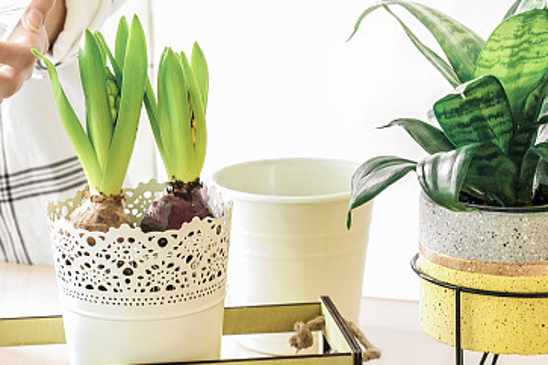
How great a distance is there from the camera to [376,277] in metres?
2.14

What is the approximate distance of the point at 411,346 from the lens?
1.05 metres

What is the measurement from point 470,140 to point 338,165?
26 cm

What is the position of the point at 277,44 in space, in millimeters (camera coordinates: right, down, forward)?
(6, -270, 2117)

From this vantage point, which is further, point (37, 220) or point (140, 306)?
point (37, 220)

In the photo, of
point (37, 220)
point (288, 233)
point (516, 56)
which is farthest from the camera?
point (37, 220)

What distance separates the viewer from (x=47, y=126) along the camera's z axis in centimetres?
142

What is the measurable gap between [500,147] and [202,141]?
226 millimetres

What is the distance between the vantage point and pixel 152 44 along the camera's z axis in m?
2.27

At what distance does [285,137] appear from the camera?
2149 millimetres

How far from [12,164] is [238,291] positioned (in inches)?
21.7

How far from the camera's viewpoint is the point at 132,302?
0.80 metres

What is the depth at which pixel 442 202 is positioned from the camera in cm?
76

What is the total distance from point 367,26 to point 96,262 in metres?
1.31

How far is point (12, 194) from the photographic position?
1.43 meters

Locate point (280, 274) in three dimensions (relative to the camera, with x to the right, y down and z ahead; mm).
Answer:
(6, 85, 979)

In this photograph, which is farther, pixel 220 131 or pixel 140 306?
pixel 220 131

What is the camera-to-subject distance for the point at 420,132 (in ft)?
2.78

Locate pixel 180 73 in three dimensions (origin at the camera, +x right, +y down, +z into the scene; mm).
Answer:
(-72, -84, 818)

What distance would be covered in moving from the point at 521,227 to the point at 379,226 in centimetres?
133

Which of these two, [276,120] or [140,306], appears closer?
[140,306]

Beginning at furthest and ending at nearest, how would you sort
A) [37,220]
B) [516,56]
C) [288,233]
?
[37,220] → [288,233] → [516,56]

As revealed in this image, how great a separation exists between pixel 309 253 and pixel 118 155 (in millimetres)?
227
